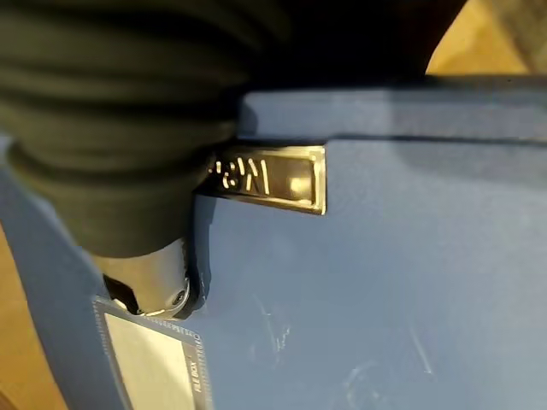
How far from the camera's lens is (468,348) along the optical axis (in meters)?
0.071

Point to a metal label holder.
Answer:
(273, 178)

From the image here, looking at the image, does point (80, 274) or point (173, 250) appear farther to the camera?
point (80, 274)

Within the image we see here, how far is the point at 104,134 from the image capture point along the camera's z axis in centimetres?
6.4

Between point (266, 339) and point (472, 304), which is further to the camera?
point (266, 339)

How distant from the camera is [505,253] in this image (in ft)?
0.199

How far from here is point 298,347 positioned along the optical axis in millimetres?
98

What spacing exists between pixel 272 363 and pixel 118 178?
0.088 meters

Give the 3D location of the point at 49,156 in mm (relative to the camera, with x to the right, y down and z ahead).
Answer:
(-55, -16, 70)

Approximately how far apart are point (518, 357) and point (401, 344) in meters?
0.027

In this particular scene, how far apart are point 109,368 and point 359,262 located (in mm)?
194

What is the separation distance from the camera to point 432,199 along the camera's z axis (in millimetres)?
65

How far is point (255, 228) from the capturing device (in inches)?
3.53

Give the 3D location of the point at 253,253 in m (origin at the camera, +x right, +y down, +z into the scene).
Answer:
(-0.002, 0.012, 0.093)

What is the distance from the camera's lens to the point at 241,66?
7.4 cm

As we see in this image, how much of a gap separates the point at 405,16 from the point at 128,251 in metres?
0.143

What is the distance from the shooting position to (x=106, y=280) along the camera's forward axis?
112 millimetres

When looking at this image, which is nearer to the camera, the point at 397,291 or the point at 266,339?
the point at 397,291
